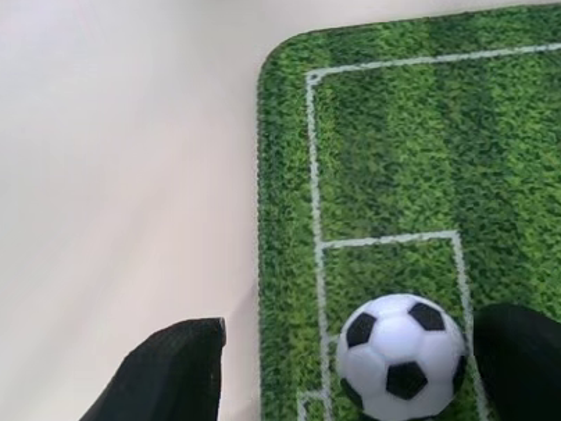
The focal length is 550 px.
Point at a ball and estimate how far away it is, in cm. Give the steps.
Position in the image: (400, 357)
Opposite edges: (338, 368), (464, 346)
Span in pixels = sqrt((464 - 338)^2 + (368 - 346)^2) = 128 px
Real span ≈ 2.1 cm
Distance = focal length * real span / span in pixels = 550 * 2.1 / 128 = 9.0 cm
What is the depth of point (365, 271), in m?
0.12
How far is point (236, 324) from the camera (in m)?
0.12
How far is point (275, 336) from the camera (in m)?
0.11
